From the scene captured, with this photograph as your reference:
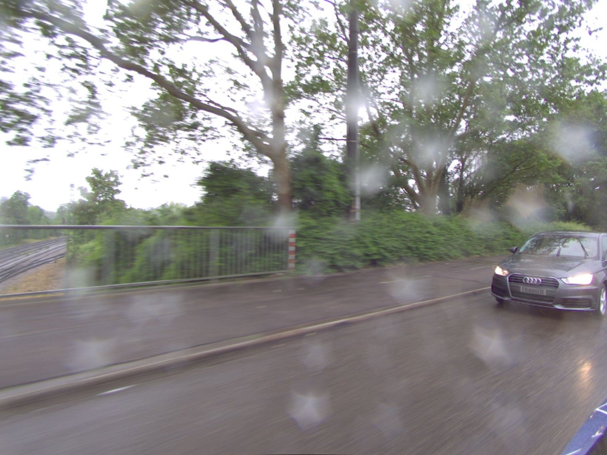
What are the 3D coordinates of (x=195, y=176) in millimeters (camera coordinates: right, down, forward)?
(-3199, -1453, 11145)

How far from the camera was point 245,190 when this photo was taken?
1108 cm

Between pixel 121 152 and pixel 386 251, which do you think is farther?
pixel 121 152

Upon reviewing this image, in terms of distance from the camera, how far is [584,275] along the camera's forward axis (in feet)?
20.4

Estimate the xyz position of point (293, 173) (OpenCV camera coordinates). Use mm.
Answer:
(-310, -1596, 11562)

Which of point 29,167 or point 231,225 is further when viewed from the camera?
point 29,167

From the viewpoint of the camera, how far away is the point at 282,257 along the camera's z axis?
1009 cm

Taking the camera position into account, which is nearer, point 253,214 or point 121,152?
point 253,214

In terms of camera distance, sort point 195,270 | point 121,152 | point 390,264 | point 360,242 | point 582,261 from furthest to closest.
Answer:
point 121,152 → point 390,264 → point 360,242 → point 195,270 → point 582,261

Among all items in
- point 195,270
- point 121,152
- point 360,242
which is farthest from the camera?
point 121,152

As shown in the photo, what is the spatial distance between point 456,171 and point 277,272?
21233mm

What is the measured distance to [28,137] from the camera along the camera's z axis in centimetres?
1223

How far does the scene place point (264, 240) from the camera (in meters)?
9.92

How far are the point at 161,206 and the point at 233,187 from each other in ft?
26.0

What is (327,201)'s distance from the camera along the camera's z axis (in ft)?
35.6

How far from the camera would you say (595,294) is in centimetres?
600

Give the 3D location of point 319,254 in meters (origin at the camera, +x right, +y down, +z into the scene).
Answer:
(0.42, 0.69, 9.86)

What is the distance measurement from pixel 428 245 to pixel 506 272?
6.61 metres

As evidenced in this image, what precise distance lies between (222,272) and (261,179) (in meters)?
3.78

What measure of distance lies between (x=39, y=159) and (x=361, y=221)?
34.7 feet

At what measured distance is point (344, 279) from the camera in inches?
353

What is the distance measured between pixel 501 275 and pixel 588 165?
109ft

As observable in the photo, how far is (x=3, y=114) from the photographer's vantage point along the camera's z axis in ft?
36.0
